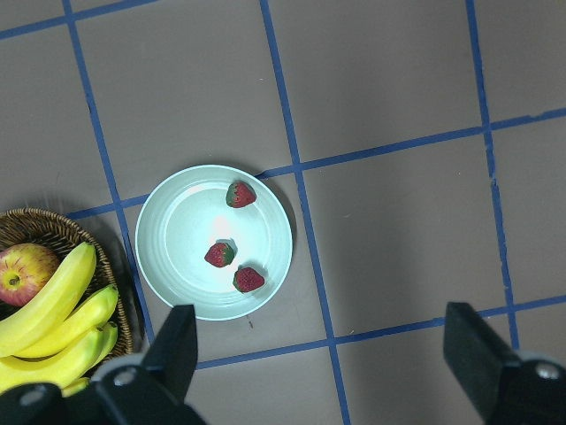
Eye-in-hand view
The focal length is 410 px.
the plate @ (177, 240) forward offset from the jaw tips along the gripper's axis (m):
0.36
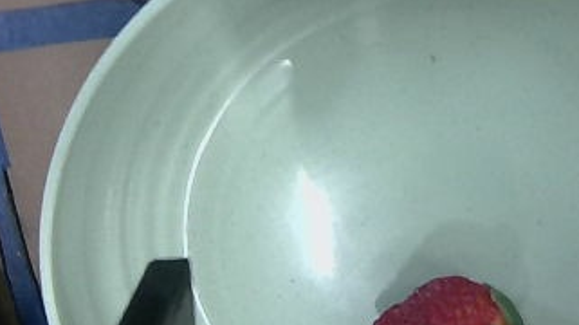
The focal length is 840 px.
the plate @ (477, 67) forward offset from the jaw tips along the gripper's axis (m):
0.05
